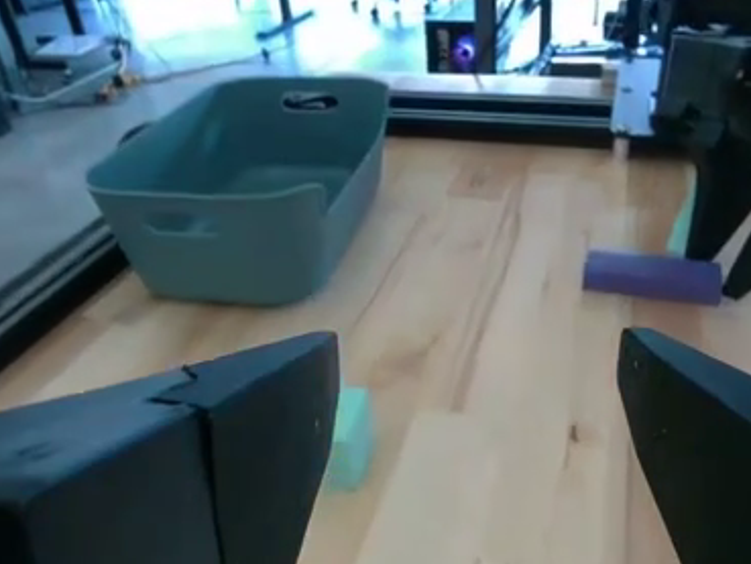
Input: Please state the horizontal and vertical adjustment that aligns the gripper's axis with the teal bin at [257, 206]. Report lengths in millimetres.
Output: Left 92 mm, down 41 mm.
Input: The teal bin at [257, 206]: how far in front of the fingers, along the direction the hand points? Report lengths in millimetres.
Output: About 227 mm.
